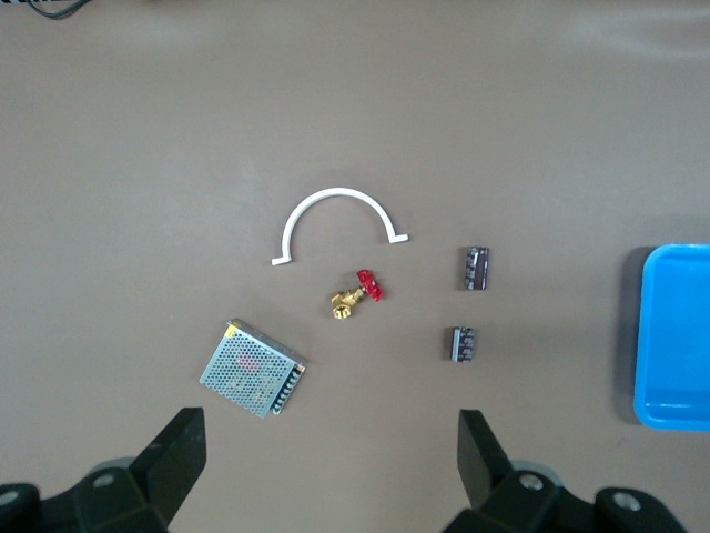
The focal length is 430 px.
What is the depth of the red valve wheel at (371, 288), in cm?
59.7
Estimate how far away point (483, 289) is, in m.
0.607
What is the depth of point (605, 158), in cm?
61.7
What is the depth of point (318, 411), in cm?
65.9
